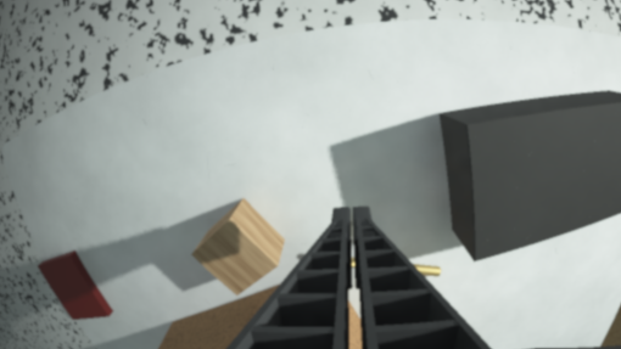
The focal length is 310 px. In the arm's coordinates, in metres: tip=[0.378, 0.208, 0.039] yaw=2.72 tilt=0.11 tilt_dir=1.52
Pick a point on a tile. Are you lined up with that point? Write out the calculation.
Tile: at (74, 287)
Where the gripper would land: (345, 176)
Gap right in the picture ≈ -0.275 m
Gap up in the picture ≈ -0.093 m
Picture right, in the arm's axes = (cos(yaw), sin(yaw)) = (cos(2.72), sin(2.72)) = (-0.912, 0.409)
Picture up, in the arm's axes = (-sin(yaw), cos(yaw)) = (-0.409, -0.912)
Move = gap right · picture right + gap up · picture up = -0.275 · (-0.912, 0.409) + (-0.093) · (-0.409, -0.912) = (0.289, -0.028) m
Goal = tip + move = (0.378, 0.208) + (0.289, -0.028) = (0.667, 0.180) m
Length of the move = √(0.289² + (-0.028)²) = 0.290 m
Lined up (within 0.02 m)? 0.290 ≥ 0.02, so no
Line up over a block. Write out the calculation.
Block: at (240, 248)
Where the gripper would land: (345, 176)
Gap right in the picture ≈ -0.066 m
Gap up in the picture ≈ -0.032 m
Picture right, in the arm's axes = (cos(yaw), sin(yaw)) = (cos(2.72), sin(2.72)) = (-0.912, 0.409)
Picture up, in the arm's axes = (-sin(yaw), cos(yaw)) = (-0.409, -0.912)
Move = gap right · picture right + gap up · picture up = -0.066 · (-0.912, 0.409) + (-0.032) · (-0.409, -0.912) = (0.073, 0.002) m
Goal = tip + move = (0.378, 0.208) + (0.073, 0.002) = (0.451, 0.210) m
Length of the move = √(0.073² + 0.002²) = 0.073 m
Already lined up (within 0.02 m)? 0.073 ≥ 0.02, so no
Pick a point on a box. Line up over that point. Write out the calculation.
Box: at (542, 167)
Where the gripper would land: (345, 176)
Gap right in the picture ≈ 0.114 m
Gap up in the picture ≈ 0.017 m
Picture right, in the arm's axes = (cos(yaw), sin(yaw)) = (cos(2.72), sin(2.72)) = (-0.912, 0.409)
Picture up, in the arm's axes = (-sin(yaw), cos(yaw)) = (-0.409, -0.912)
Move = gap right · picture right + gap up · picture up = 0.114 · (-0.912, 0.409) + 0.017 · (-0.409, -0.912) = (-0.111, 0.031) m
Goal = tip + move = (0.378, 0.208) + (-0.111, 0.031) = (0.267, 0.239) m
Length of the move = √((-0.111)² + 0.031²) = 0.115 m
Already lined up (within 0.02 m)? 0.115 ≥ 0.02, so no
